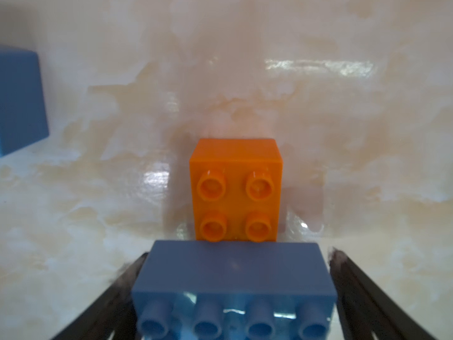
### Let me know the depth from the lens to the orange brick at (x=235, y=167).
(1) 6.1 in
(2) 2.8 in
(2) 2.8 in

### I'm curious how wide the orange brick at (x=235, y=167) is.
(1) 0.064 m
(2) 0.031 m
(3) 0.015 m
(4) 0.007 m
(2) 0.031 m

